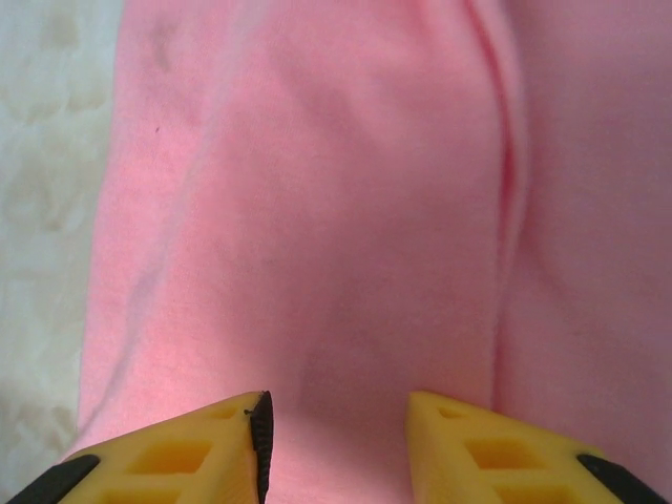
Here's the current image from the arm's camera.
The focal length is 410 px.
What is the remaining forward travel for the fingers to reach the pink cloth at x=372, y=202? A rough figure will do.
=> around 1 in
